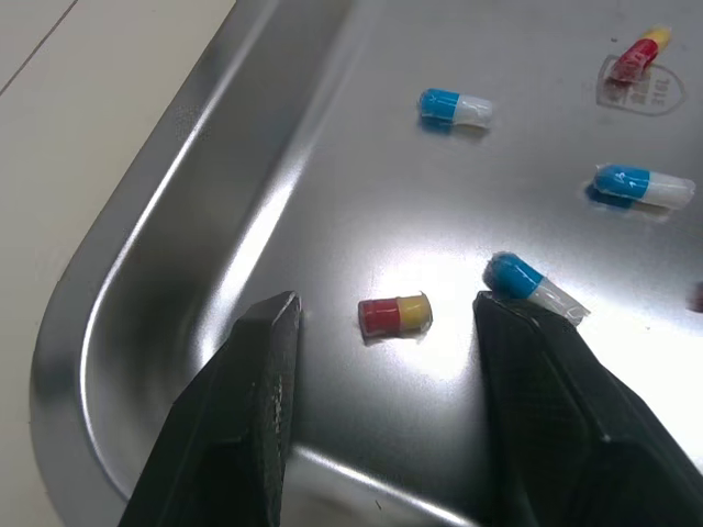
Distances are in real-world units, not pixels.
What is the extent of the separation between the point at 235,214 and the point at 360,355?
1.91 inches

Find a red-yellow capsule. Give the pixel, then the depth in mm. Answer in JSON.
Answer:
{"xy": [395, 314], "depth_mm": 99}

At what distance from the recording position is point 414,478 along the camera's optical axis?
0.298 feet

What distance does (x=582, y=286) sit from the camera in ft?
0.342

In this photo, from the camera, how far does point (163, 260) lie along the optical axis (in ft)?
0.321

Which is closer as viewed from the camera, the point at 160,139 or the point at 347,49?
the point at 160,139

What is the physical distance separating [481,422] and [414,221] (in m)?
0.051

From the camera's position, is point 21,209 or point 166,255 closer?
point 166,255

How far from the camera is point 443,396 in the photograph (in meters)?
0.097

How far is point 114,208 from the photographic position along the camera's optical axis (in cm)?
9.6

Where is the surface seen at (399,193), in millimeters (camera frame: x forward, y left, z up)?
(118, -12, 19)

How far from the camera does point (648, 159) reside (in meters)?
0.116

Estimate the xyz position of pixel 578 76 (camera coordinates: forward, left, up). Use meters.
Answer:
(0.129, -0.067, 0.057)

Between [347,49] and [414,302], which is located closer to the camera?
[414,302]

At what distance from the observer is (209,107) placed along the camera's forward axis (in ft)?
0.345

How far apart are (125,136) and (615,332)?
5.90 inches

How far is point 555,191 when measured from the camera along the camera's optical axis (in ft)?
0.375

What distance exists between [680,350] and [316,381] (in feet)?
0.271
